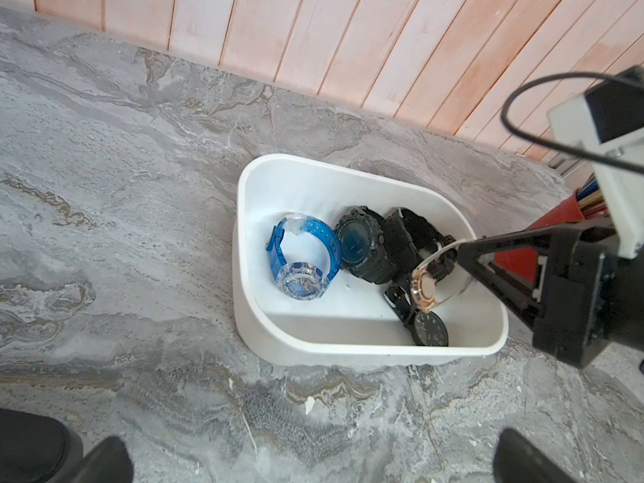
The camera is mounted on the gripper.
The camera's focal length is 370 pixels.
how far is the round rose-gold watch at (x=423, y=289) off the gripper centerline, left or right? A rough figure will do.
Answer: Probably 101 millimetres right.
Would moving the gripper 500 millimetres in its pointing direction leave it still before the round rose-gold watch at (x=423, y=289)? (yes/no)
Answer: no
